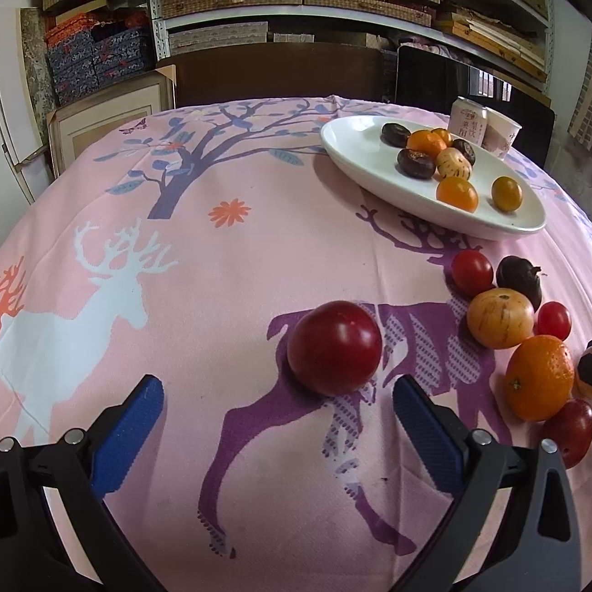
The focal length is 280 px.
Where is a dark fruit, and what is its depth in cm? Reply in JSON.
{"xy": [335, 346], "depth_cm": 10.2}
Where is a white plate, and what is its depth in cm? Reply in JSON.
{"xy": [353, 142], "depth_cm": 27.7}
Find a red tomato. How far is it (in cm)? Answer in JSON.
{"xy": [472, 272], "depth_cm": 14.2}
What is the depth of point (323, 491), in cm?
9.5
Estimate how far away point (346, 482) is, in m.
0.10
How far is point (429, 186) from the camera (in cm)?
23.0
